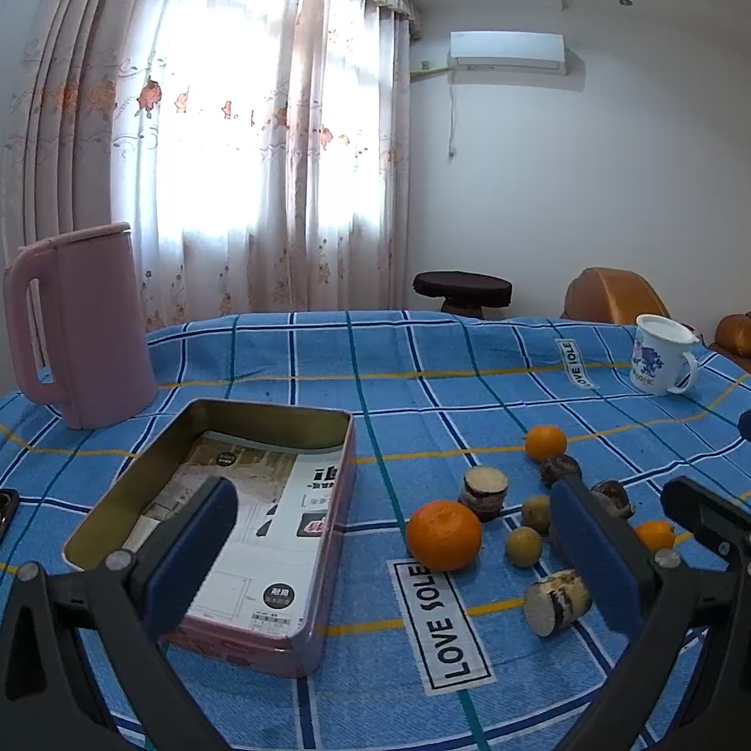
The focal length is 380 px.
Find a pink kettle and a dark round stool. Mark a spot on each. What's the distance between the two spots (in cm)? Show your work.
Pink kettle: pixel (86, 271), depth ≈ 27.7 cm
Dark round stool: pixel (465, 293), depth ≈ 211.4 cm
Difference in the image plane ≈ 81.3 cm
Depth difference = 211.4 - 27.7 = 183.7 cm
Total distance = √(difference in the image plane² + depth difference²) = √(81.3² + 183.7²) = 200.9 cm
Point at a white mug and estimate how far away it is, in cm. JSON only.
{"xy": [664, 341], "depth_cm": 41.7}
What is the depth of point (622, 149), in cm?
187.0
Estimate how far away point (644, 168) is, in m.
1.858
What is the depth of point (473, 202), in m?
2.404
